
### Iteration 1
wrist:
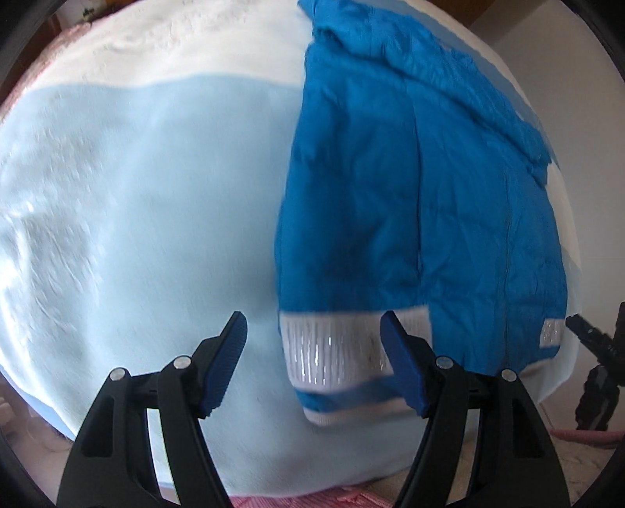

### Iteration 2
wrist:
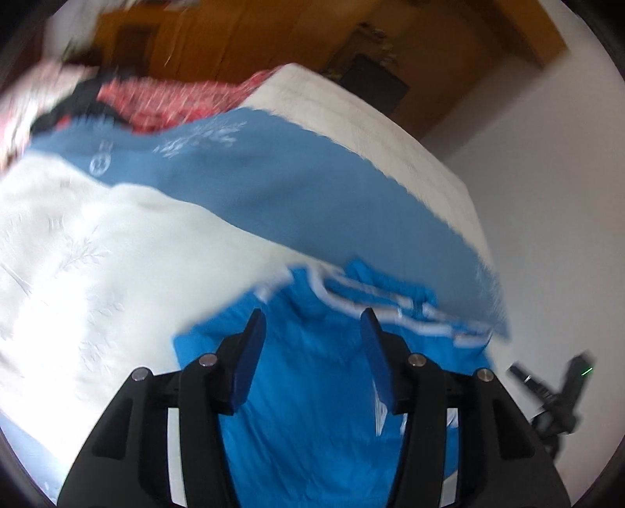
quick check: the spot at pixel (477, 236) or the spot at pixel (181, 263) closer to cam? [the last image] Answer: The spot at pixel (181, 263).
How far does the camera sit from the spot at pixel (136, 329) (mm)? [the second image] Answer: 168 mm.
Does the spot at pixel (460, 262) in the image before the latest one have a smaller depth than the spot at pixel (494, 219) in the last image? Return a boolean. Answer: True
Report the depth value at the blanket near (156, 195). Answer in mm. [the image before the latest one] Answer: 127 mm.
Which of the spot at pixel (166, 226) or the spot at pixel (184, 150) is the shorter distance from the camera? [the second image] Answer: The spot at pixel (166, 226).
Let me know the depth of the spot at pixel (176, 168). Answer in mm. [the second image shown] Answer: 255 mm.
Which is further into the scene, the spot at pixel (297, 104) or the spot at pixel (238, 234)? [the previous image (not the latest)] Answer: The spot at pixel (297, 104).
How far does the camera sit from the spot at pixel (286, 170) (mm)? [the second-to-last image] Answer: 152 mm.
